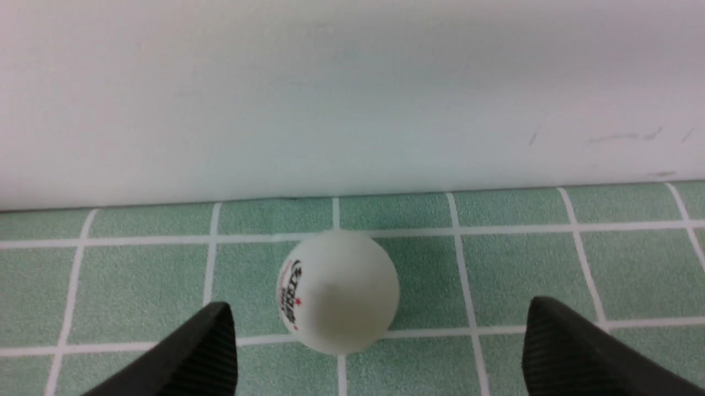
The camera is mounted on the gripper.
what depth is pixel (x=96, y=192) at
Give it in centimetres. roughly 19.4 centimetres
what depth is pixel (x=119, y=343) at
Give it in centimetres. roughly 16.8 centimetres
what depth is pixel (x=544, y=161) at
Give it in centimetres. roughly 20.4 centimetres
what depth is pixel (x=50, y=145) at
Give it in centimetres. roughly 17.0 centimetres
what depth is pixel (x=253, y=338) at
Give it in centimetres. roughly 17.1 centimetres
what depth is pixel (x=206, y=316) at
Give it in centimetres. roughly 10.5 centimetres
